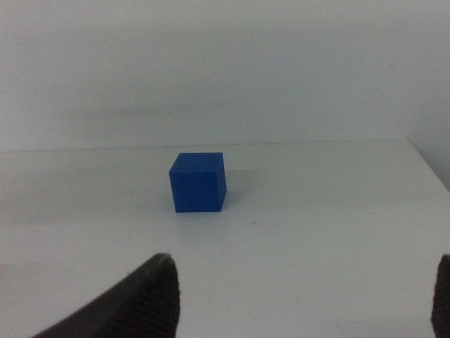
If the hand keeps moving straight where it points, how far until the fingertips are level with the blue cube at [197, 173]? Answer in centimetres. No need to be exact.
32 cm.
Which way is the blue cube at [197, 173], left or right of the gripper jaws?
Left.
